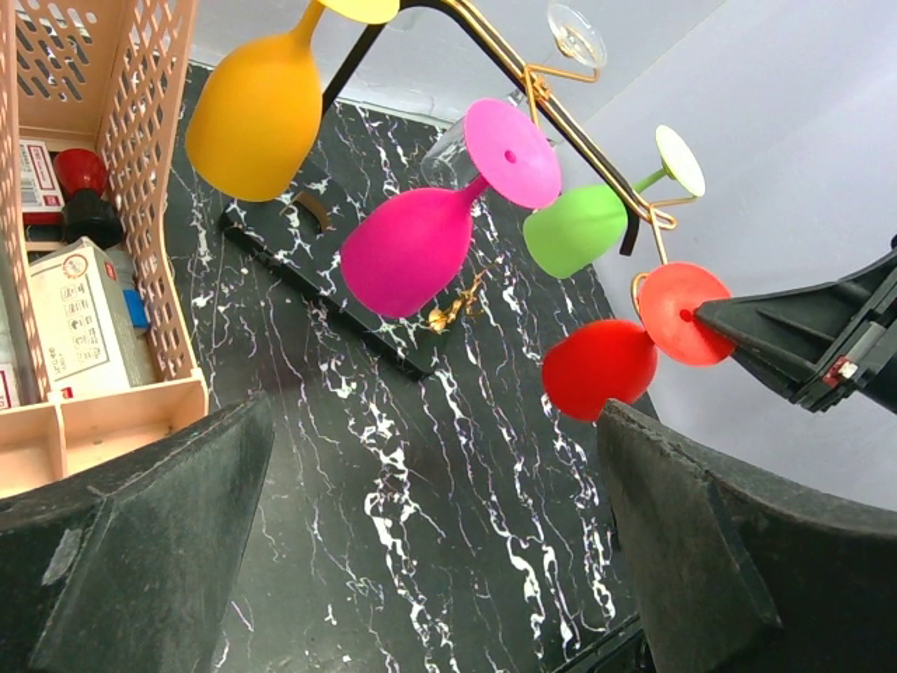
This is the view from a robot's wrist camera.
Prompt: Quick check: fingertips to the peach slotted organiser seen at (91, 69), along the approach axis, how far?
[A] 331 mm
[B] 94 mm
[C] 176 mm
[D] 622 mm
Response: A

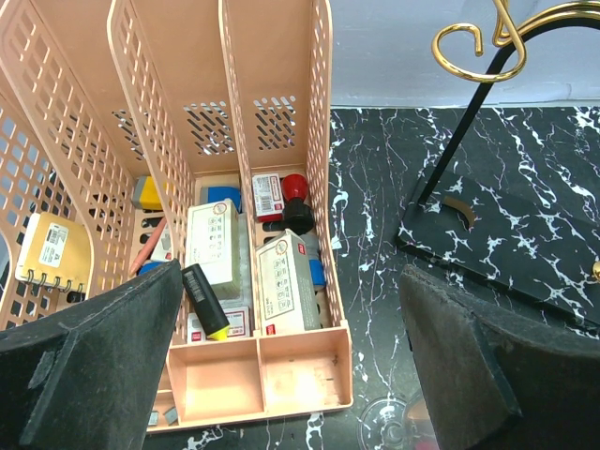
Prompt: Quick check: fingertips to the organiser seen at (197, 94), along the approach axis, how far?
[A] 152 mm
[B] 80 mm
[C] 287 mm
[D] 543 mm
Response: C

